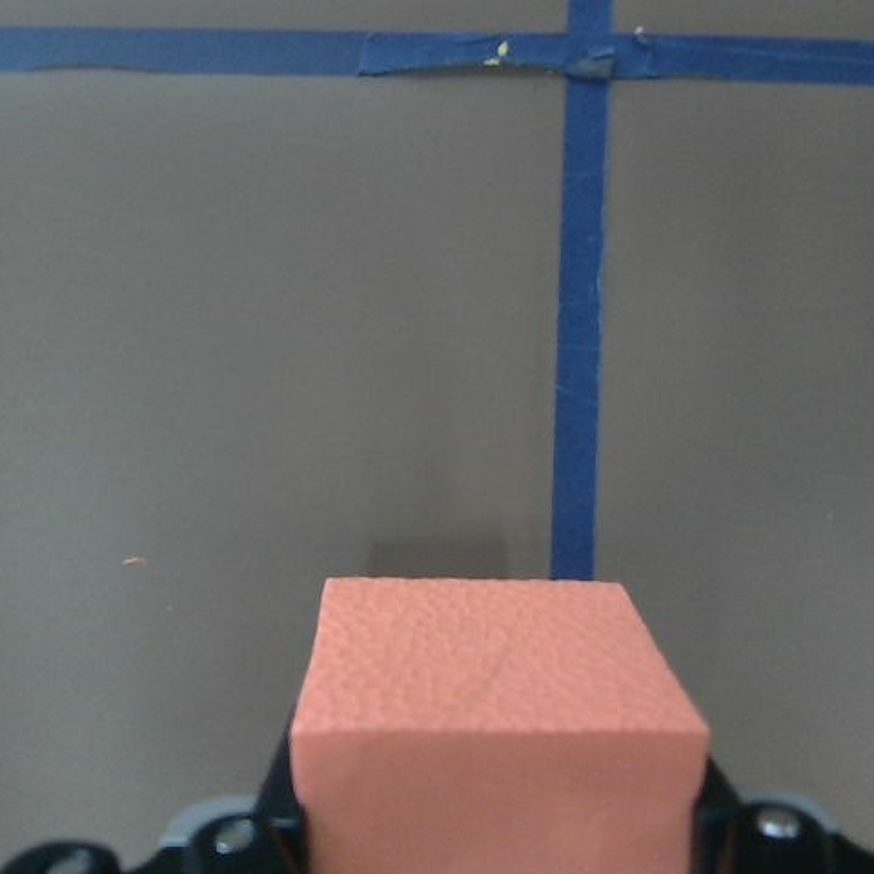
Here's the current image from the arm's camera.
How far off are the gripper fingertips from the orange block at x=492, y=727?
Estimated at 45 mm.
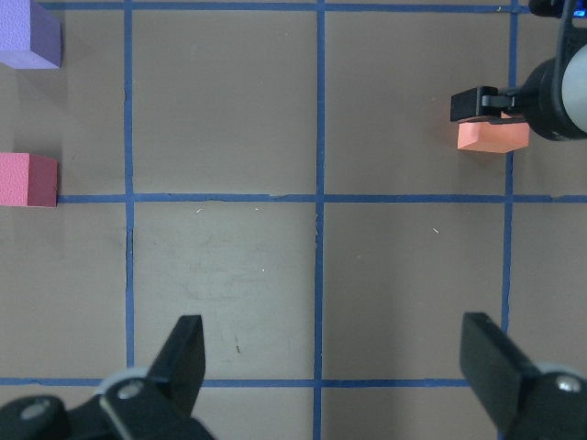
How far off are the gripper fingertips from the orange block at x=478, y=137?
Estimated at 388 mm.
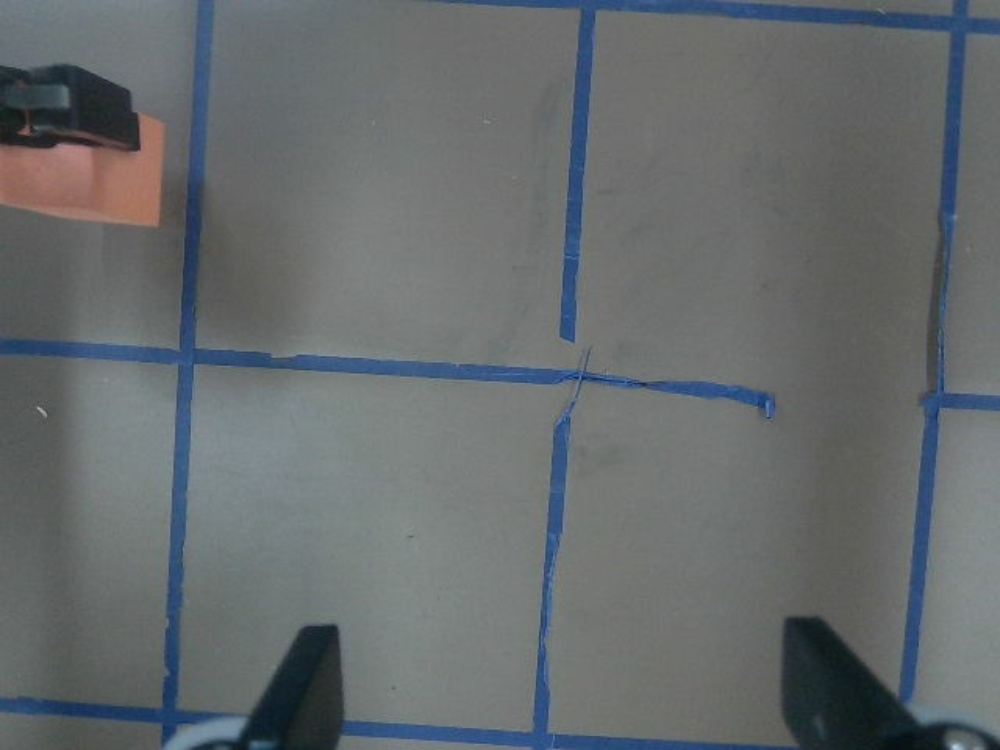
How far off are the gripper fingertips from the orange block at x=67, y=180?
Estimated at 339 mm.
